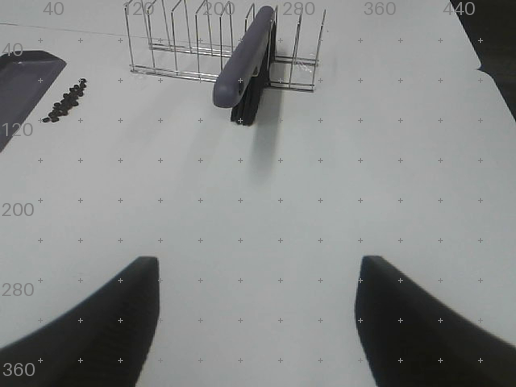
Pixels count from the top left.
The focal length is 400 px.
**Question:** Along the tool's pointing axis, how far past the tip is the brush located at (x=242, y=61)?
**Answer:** 0.381 metres

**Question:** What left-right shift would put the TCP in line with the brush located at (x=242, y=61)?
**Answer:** 0.010 metres to the left

